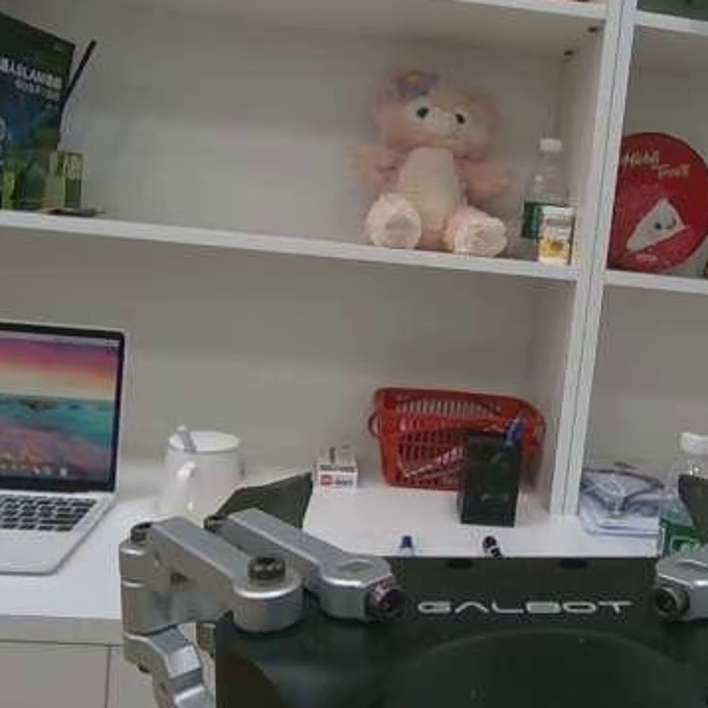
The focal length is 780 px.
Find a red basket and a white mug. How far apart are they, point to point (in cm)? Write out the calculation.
Red basket: at (422, 426), depth ≈ 111.2 cm
White mug: at (202, 459), depth ≈ 90.3 cm
Gap in the image plane ≈ 24.7 cm
Depth gap = 111.2 - 90.3 = 20.9 cm
Total distance = √(gap in the image plane² + depth gap²) = √(24.7² + 20.9²) = 32.4 cm
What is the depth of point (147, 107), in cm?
119.9
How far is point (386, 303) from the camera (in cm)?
127.2
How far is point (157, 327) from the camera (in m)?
1.237
